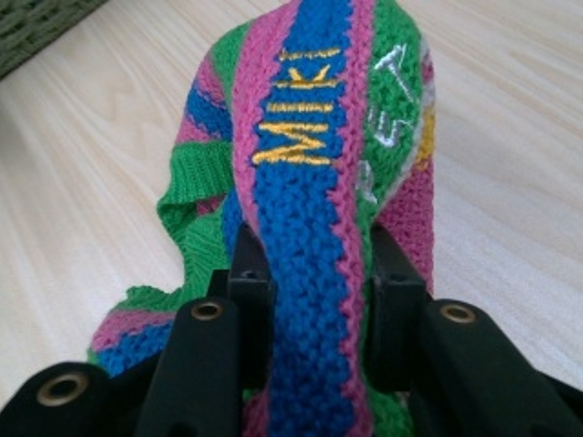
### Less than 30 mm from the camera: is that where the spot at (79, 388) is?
nope

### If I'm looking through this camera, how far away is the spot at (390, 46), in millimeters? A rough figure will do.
approx. 81 mm

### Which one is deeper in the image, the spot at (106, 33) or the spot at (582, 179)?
the spot at (106, 33)

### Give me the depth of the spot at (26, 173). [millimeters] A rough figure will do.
approx. 248 mm

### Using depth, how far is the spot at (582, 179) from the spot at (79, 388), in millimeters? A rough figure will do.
approx. 208 mm

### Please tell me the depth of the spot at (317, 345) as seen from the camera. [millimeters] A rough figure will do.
approx. 72 mm

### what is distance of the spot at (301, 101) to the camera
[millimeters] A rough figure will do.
approx. 79 mm

